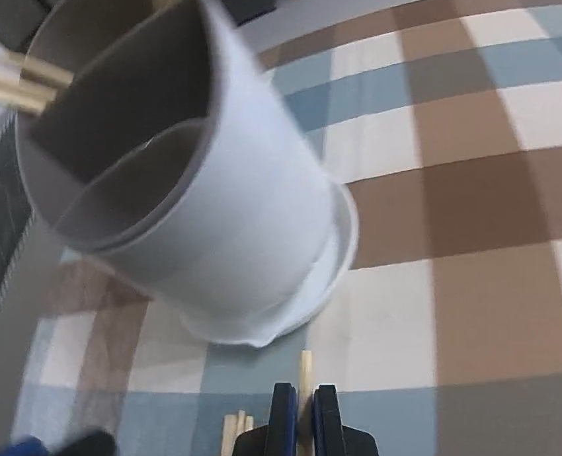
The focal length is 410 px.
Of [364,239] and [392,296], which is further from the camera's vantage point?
[364,239]

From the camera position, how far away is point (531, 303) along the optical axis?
5.93 inches

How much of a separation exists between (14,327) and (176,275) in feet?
2.425

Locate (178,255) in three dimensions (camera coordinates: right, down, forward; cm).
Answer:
(-3.7, 0.9, 14.2)

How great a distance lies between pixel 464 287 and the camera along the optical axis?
0.562ft

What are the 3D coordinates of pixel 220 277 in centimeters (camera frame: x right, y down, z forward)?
(-2.4, 1.9, 15.8)

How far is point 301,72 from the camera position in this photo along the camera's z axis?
14.20 inches

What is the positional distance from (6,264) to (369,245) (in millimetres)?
802

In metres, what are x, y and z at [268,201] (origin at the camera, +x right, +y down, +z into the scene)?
(-0.005, -0.010, 0.153)

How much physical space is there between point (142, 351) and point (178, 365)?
0.038 metres

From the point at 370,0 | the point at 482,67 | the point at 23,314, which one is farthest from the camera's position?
the point at 370,0

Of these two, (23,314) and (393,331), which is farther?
(23,314)

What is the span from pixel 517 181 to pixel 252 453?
187mm

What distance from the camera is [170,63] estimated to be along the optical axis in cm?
15.2

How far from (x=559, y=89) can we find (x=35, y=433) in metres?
0.462

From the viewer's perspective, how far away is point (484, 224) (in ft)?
0.606

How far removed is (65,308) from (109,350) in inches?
3.78

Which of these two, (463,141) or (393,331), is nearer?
(393,331)

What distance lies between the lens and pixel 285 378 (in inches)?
7.36

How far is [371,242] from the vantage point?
0.211 meters

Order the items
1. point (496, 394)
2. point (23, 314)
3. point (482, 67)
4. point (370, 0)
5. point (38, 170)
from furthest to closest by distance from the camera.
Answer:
1. point (370, 0)
2. point (23, 314)
3. point (482, 67)
4. point (38, 170)
5. point (496, 394)

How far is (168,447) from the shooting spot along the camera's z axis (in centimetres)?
19.3

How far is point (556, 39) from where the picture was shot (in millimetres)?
241
